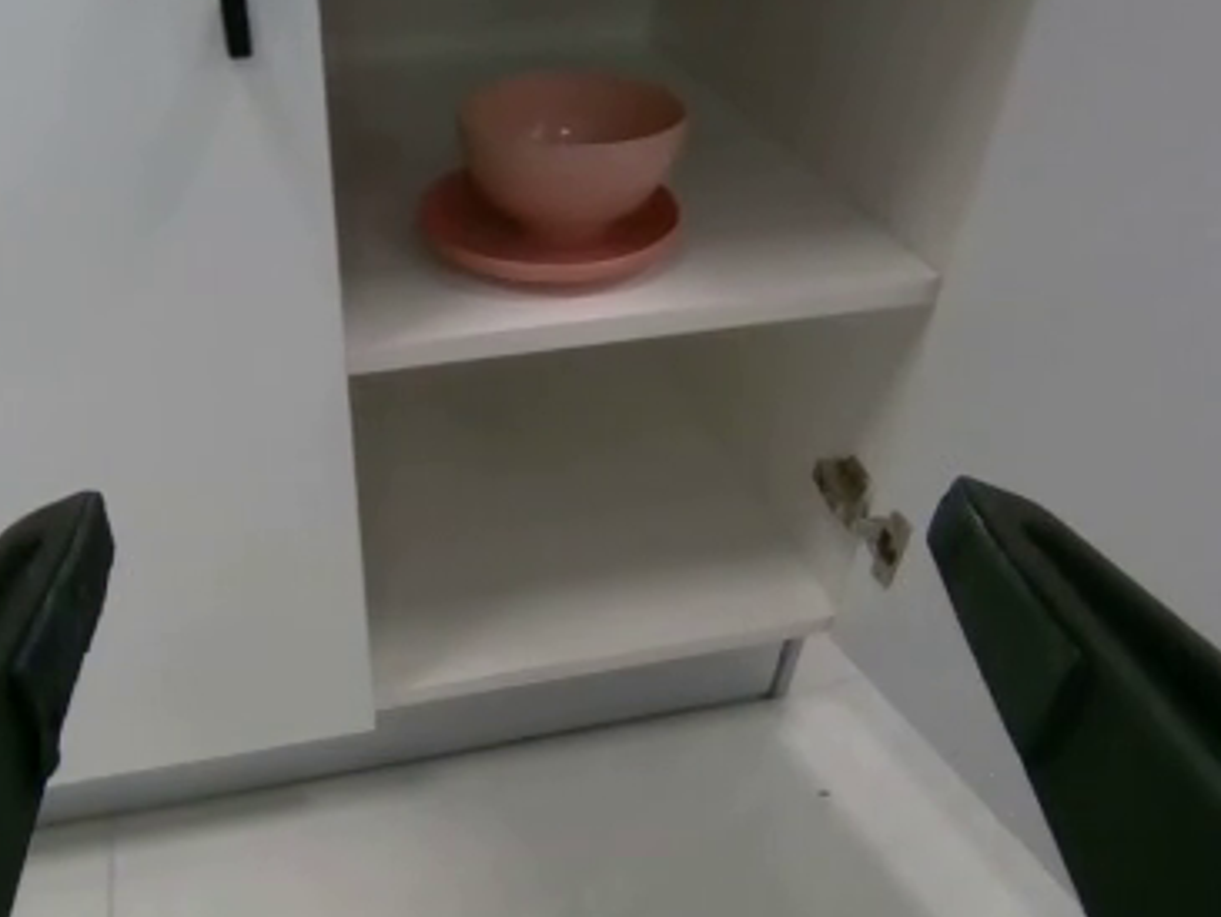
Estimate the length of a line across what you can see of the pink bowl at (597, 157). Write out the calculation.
Real size ~ 12.5 cm
Edge pixels: (466, 157), (677, 157)
Size in pixels = 677 - 466 = 211 px
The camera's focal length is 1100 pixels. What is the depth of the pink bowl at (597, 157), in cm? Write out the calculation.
Distance from the camera = focal length * real size / size in pixels = 1100 * 12.5 / 211 = 65.2 cm
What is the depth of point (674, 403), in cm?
100.1
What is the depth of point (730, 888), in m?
0.79
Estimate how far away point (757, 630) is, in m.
0.83
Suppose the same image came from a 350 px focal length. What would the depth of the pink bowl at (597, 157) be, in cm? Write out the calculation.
Distance from the camera = focal length * real size / size in pixels = 350 * 12.5 / 211 = 20.7 cm
